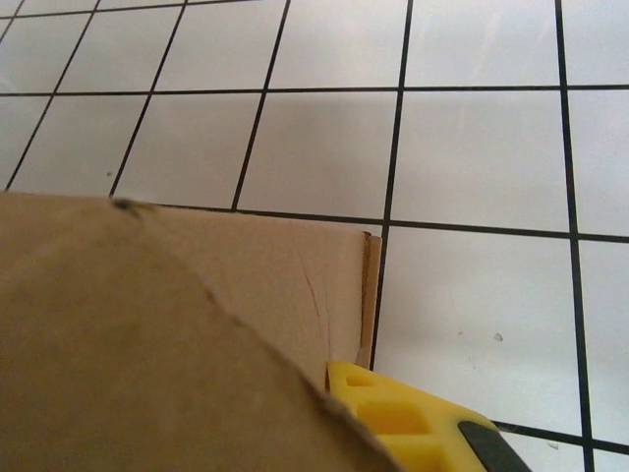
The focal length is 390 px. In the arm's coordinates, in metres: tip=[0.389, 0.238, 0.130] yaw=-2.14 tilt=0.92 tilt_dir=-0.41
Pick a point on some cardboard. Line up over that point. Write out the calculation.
Cardboard: pixel (147, 335)
Spot straight below the gripper: (368, 403)
Offset right in the picture ≈ -0.008 m
Offset up in the picture ≈ 0.000 m
Picture right, in the arm's axes = (cos(yaw), sin(yaw)) = (cos(-2.14), sin(-2.14)) = (-0.539, -0.842)
Picture up, in the arm's axes = (-sin(yaw), cos(yaw)) = (0.842, -0.539)
Move = offset right × picture right + offset up × picture up = -0.008 × (-0.539, -0.842) + 0.000 × (0.842, -0.539) = (0.004, 0.007) m
Goal = tip + move = (0.389, 0.238) + (0.004, 0.007) = (0.393, 0.245) m
Length of the move = √(0.004² + 0.007²) = 0.008 m
Already lined up (within 0.02 m)? 0.008 < 0.02, so yes
